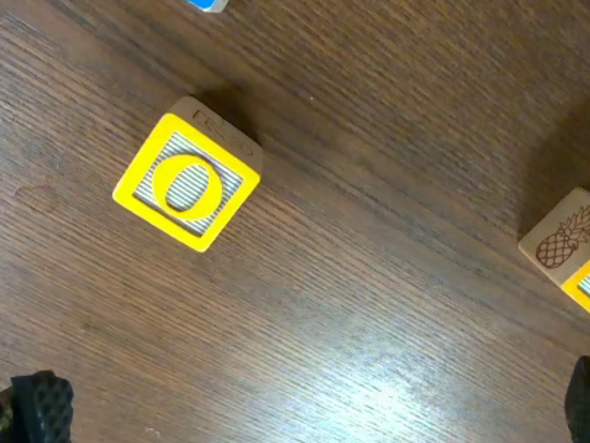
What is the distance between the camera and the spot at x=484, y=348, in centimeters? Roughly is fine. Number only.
19

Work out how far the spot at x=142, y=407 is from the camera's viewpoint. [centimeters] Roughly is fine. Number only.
20

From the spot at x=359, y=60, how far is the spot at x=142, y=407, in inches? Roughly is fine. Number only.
6

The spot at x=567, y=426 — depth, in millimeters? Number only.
85

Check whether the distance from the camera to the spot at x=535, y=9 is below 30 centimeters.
yes

